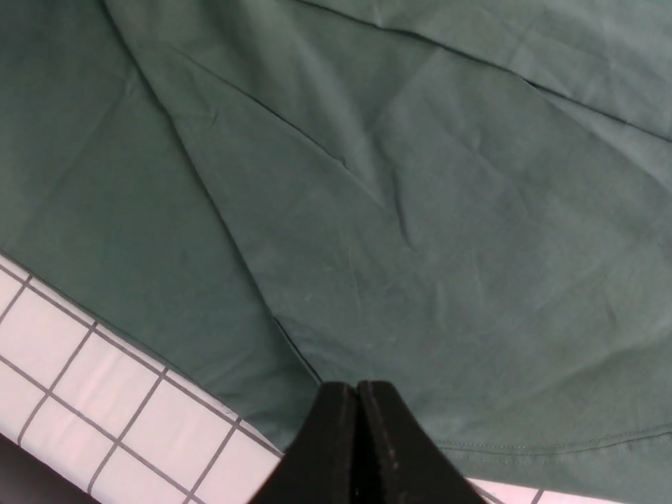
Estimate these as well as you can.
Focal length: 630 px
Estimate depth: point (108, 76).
About 38.0 centimetres.
